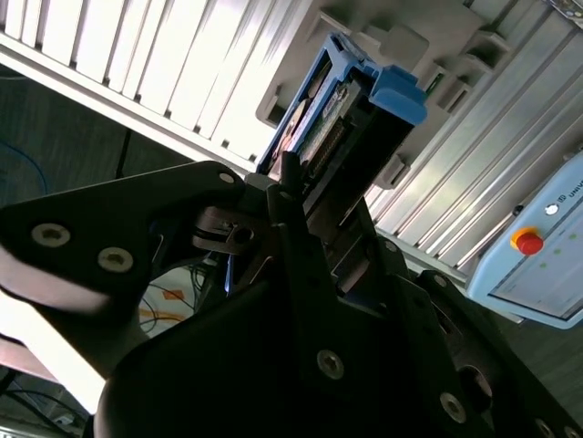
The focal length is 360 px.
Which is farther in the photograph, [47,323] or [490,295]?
[490,295]

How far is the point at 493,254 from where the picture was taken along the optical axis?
1.625 ft

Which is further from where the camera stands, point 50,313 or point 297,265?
point 297,265

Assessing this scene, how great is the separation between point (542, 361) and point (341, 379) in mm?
2543

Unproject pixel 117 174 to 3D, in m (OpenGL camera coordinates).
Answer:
(-0.648, 0.158, -1.344)

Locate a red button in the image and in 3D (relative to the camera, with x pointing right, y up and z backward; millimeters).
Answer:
[537,247], at (323, -40, -467)

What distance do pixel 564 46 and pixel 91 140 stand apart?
1394 millimetres

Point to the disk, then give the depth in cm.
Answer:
(355, 119), 12.6 cm

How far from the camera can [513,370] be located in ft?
0.307

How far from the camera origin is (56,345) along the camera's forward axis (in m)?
0.066

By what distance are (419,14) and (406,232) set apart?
0.931 ft

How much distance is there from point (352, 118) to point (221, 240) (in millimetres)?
62

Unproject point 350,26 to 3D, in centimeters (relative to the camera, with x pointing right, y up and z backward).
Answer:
(6.4, 20.5, -38.7)

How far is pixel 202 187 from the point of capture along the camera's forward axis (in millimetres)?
102

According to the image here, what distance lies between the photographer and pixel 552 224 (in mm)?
470

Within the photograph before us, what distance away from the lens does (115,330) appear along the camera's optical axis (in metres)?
0.070

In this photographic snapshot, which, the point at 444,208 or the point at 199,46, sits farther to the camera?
the point at 444,208

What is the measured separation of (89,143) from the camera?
4.354 ft

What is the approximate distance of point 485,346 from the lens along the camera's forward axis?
0.330ft
